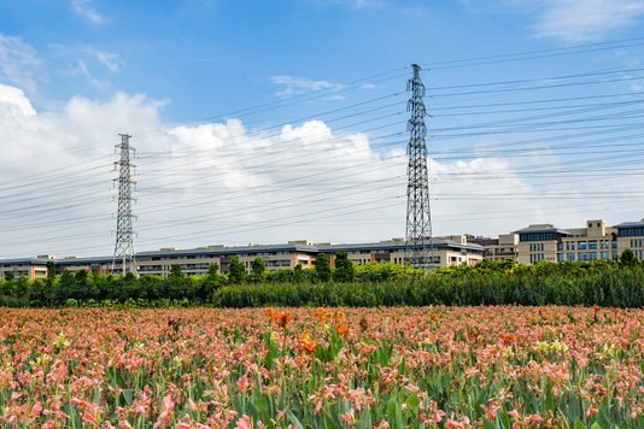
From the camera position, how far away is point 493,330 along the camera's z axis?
20.2ft

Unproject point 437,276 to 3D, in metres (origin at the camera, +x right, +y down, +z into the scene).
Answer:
(4.31, 2.46, 23.26)

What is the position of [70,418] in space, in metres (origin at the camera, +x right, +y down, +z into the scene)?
(-1.15, 0.94, 2.62)

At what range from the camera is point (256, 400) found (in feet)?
10.4

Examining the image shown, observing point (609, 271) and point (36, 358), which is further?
point (609, 271)

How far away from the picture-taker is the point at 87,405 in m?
2.04

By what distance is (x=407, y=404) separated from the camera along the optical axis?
10.7 feet

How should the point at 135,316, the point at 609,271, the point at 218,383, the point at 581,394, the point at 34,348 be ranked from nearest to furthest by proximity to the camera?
the point at 218,383, the point at 581,394, the point at 34,348, the point at 135,316, the point at 609,271

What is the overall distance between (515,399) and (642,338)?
8.08ft

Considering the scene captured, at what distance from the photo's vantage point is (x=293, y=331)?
20.2ft

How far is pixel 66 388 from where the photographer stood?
278 centimetres

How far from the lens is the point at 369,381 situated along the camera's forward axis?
3824mm

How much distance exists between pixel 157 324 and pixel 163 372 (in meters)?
3.44

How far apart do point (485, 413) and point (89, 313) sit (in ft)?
28.8

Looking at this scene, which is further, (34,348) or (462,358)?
(34,348)

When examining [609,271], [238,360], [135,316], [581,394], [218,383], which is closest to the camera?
[218,383]

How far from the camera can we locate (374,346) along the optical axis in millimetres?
4807

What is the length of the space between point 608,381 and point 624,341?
87.4 inches

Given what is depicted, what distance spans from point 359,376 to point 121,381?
1.81 metres

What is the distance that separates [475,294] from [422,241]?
28357mm

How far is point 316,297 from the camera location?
2053 centimetres

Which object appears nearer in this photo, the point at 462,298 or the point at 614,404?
the point at 614,404

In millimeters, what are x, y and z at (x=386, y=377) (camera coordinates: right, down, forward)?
(350, 918, 3328)
